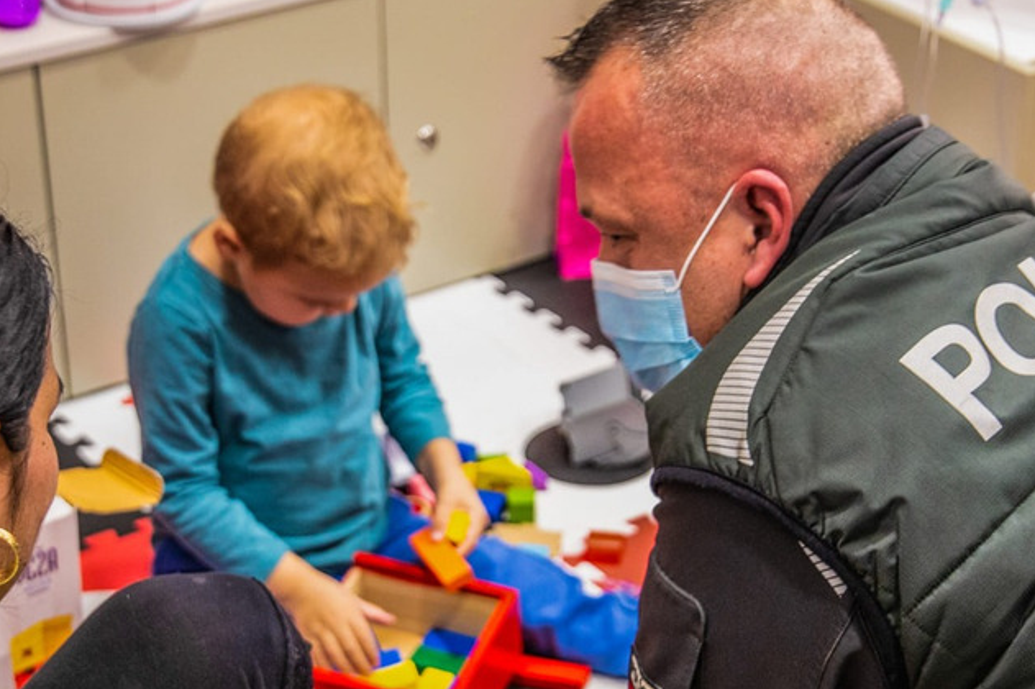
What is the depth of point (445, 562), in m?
1.994
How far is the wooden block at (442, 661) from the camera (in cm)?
200.4
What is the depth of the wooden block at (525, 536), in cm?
223.2
